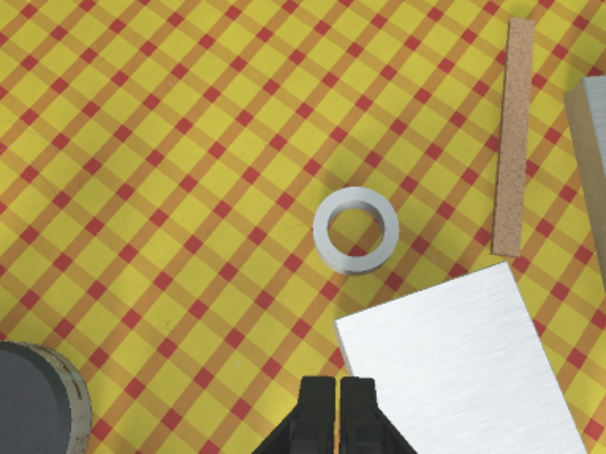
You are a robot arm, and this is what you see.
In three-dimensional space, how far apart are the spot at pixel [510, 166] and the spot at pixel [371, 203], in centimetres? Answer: 8.9
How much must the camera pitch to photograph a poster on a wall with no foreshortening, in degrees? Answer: 77
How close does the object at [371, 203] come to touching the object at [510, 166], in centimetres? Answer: 5.5
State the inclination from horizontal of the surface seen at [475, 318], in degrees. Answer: 0
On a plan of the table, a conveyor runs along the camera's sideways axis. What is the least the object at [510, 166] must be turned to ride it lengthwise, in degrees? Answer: 81
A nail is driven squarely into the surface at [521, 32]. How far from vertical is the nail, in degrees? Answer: 0
